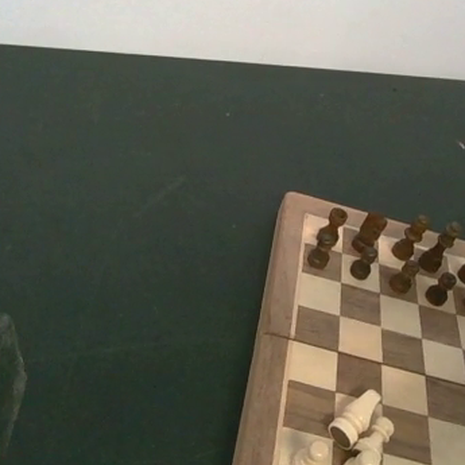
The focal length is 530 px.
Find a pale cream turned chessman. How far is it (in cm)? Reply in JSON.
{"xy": [345, 430], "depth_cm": 29.6}
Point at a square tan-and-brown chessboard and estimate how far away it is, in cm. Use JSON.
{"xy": [338, 337], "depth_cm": 35.8}
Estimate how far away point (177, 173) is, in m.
0.474
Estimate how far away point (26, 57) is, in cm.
55.2
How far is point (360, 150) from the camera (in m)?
0.568
